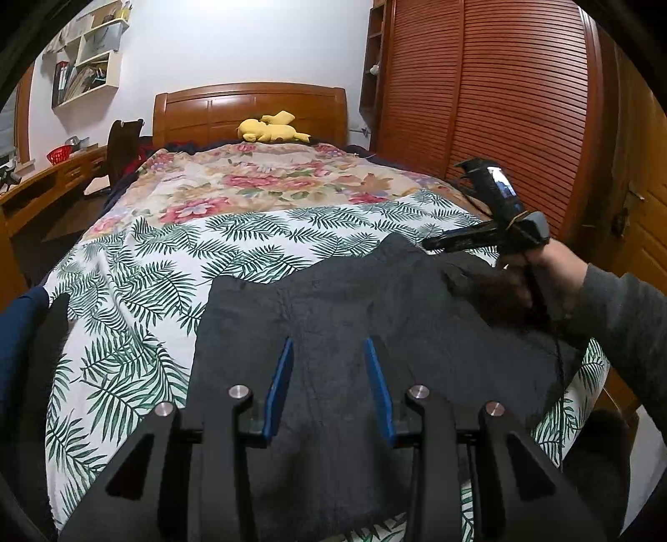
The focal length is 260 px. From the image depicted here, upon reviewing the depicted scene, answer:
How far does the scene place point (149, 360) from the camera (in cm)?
22.4

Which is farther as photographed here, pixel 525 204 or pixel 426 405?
pixel 525 204

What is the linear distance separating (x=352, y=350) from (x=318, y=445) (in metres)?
0.107

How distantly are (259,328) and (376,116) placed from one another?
1.727 m

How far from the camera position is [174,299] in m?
0.324

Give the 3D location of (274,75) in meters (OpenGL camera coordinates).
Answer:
(-0.411, 1.479, -1.405)

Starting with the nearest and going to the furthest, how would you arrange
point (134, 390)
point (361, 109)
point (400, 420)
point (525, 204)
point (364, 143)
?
point (400, 420) → point (134, 390) → point (525, 204) → point (361, 109) → point (364, 143)

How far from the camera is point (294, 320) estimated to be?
28.0 centimetres

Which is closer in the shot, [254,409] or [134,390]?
[254,409]

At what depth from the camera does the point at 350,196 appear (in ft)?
2.571

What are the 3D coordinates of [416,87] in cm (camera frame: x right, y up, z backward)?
(48.8, 108.5, -110.1)

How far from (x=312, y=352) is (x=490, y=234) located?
0.750 feet

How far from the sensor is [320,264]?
1.298ft

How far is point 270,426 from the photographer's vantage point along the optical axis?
0.067m

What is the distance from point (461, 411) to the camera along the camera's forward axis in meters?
0.071

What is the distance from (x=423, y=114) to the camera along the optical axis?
3.686ft

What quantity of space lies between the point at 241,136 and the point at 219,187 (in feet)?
2.685
